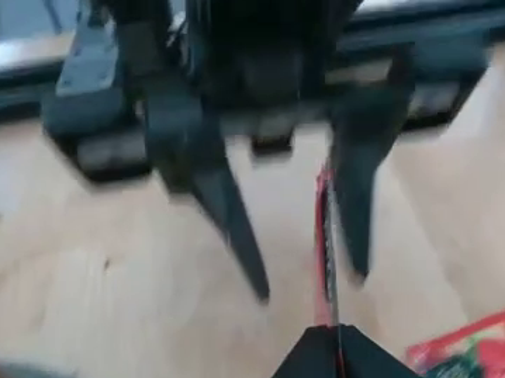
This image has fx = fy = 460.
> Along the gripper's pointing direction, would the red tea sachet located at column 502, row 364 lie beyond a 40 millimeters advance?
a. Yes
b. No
a. Yes
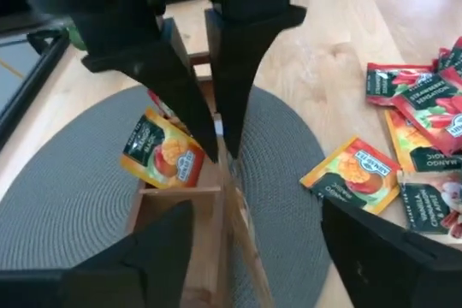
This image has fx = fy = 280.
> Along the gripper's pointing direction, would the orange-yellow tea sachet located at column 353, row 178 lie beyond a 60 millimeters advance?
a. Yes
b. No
a. Yes
